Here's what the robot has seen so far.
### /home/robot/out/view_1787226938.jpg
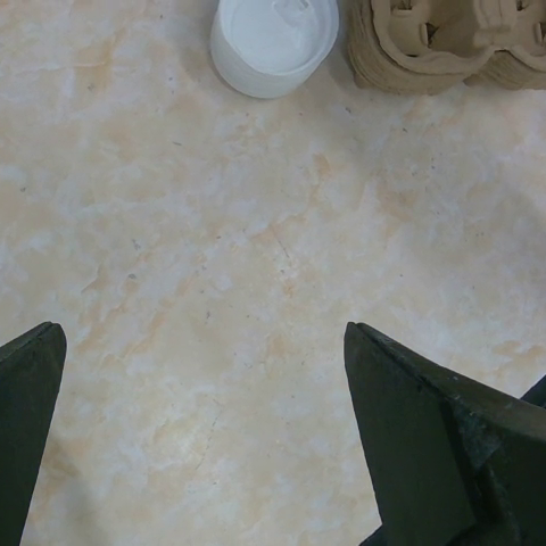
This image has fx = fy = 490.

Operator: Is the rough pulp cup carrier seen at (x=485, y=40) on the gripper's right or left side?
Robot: right
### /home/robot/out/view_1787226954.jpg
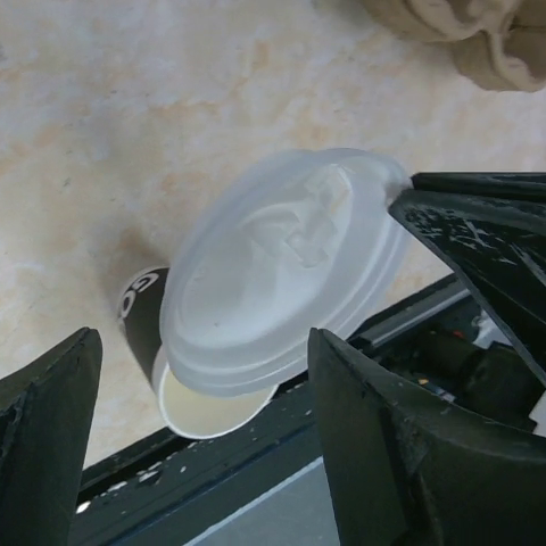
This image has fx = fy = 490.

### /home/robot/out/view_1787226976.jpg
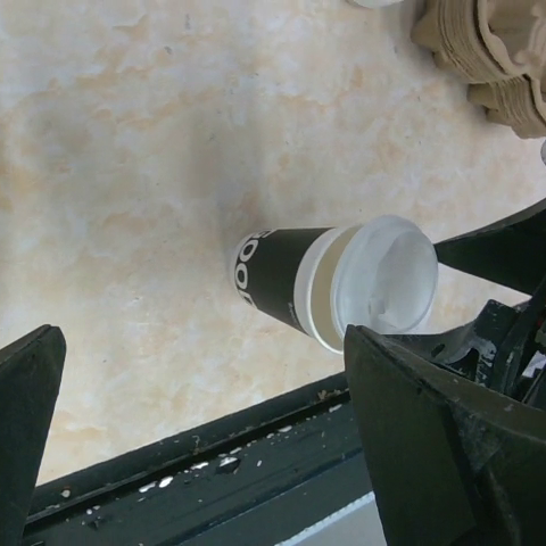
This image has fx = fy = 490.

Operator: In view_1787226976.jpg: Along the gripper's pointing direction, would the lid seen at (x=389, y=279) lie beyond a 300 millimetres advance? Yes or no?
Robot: no
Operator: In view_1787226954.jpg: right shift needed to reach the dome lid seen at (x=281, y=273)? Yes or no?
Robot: yes
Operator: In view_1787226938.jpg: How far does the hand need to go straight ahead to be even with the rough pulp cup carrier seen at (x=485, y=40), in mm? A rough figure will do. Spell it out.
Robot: three hundred four millimetres
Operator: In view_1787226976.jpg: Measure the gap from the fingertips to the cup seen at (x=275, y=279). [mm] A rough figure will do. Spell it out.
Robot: one hundred ninety-four millimetres
